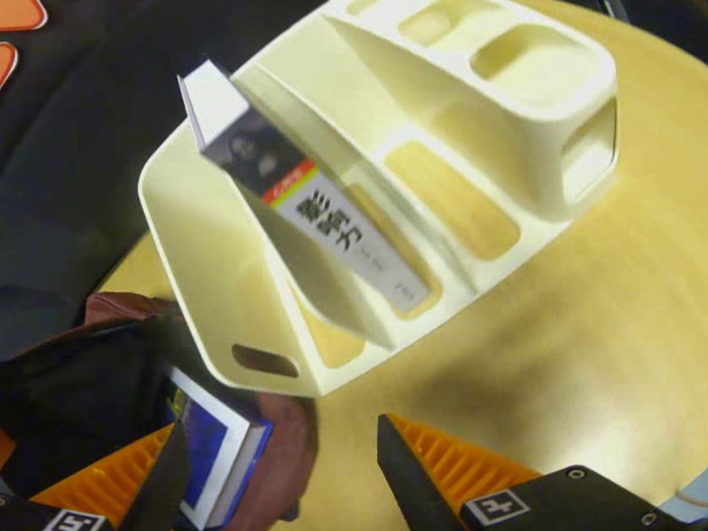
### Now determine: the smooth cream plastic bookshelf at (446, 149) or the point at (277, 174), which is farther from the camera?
The smooth cream plastic bookshelf at (446, 149)

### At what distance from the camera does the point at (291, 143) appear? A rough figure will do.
14 centimetres

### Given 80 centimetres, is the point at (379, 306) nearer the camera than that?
Yes

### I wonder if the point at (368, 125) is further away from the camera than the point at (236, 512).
Yes

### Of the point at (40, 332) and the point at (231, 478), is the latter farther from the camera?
No

